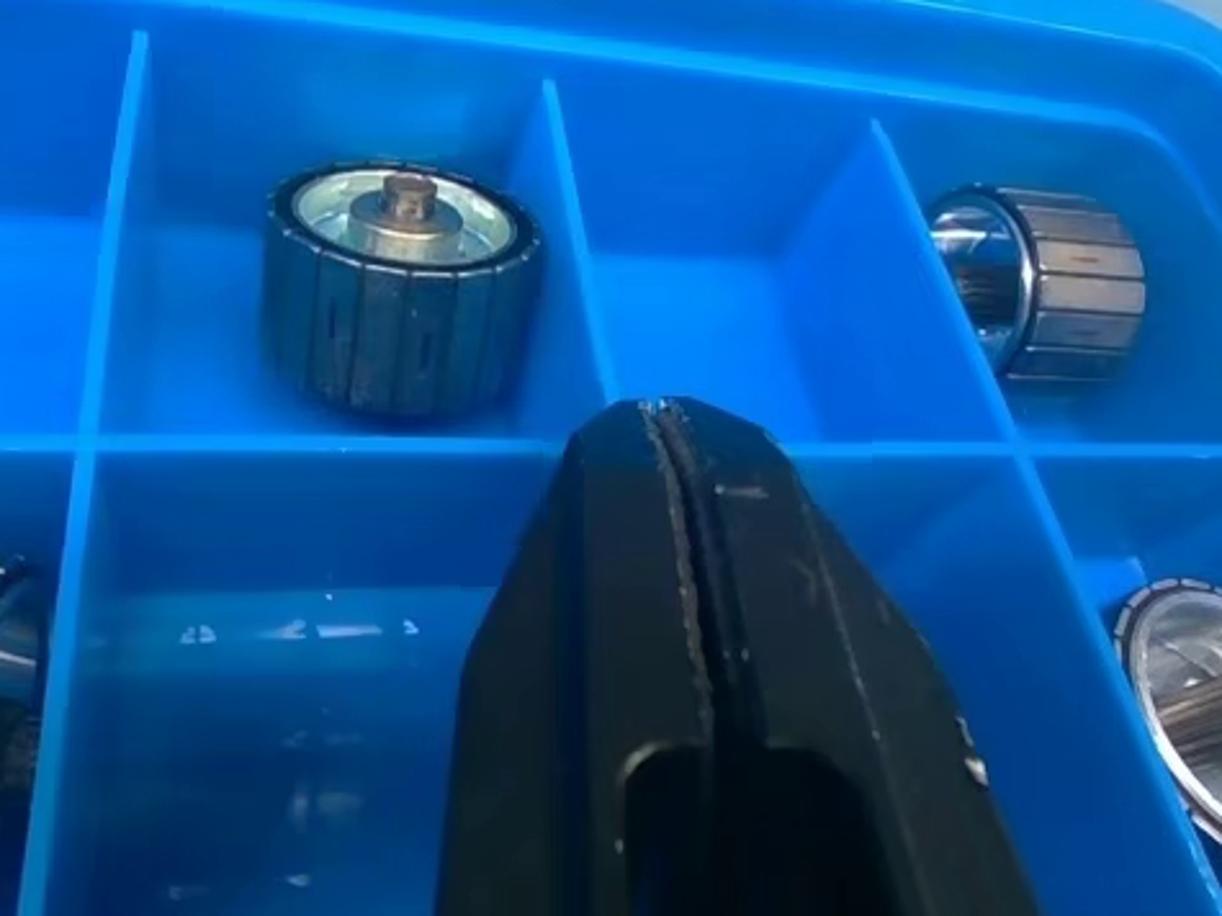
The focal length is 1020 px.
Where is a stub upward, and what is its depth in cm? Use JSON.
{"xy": [402, 292], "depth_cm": 11.4}
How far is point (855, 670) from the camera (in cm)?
6.2
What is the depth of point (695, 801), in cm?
6.0
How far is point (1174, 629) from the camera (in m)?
0.123
